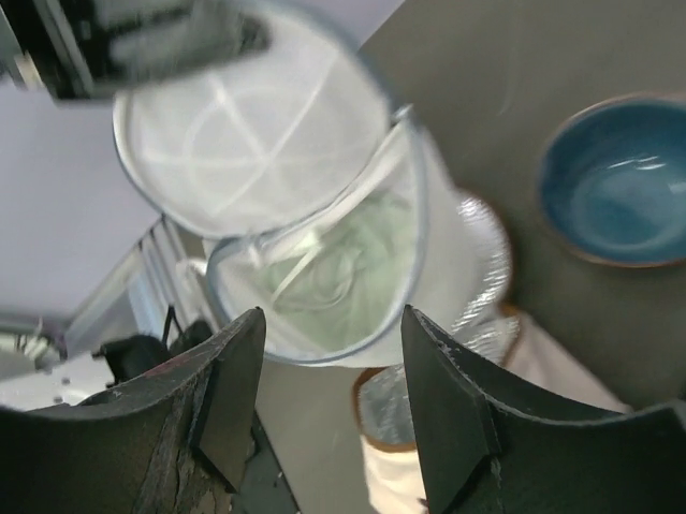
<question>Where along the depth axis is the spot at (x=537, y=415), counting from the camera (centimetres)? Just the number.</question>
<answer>6.3</answer>
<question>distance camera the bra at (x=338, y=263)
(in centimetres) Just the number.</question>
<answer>34.0</answer>
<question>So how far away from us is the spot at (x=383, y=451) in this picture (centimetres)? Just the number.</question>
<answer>26.4</answer>
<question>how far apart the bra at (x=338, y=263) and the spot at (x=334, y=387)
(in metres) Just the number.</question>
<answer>0.177</answer>
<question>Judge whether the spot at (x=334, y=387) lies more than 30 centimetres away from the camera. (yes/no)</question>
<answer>Yes</answer>
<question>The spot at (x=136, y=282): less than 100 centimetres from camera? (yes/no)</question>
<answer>Yes</answer>
